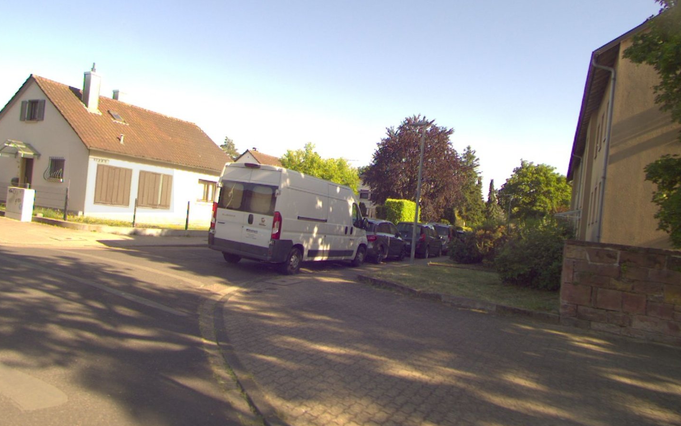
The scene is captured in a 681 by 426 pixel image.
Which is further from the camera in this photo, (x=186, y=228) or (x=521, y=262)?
(x=186, y=228)

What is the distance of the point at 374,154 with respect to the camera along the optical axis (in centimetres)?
5050

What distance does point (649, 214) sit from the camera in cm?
1438

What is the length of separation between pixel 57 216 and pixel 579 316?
59.8 ft

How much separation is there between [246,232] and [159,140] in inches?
621

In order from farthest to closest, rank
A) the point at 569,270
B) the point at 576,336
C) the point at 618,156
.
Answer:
the point at 618,156
the point at 569,270
the point at 576,336

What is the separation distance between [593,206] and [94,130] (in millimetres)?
21516

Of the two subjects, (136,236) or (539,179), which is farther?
(539,179)

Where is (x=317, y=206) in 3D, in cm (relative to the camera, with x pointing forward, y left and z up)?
(1208, 60, 16)

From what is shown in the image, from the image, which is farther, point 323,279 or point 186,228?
point 186,228

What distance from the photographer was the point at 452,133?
51.0 metres

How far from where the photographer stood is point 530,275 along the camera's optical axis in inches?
421

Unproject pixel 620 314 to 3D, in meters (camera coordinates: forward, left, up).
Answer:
(7.73, -4.45, -1.55)

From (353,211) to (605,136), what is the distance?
1002 centimetres

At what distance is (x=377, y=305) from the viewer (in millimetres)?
8231

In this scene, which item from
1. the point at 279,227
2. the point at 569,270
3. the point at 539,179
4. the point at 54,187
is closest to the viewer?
the point at 569,270

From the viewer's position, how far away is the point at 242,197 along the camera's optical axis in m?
11.2

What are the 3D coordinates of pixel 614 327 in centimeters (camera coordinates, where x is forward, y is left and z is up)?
(777, -438, -177)

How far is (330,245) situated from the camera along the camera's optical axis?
12.9 meters

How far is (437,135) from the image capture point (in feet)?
165

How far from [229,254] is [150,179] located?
44.4 ft

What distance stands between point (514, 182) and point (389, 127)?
17.0 m

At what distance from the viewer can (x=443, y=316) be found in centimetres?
791
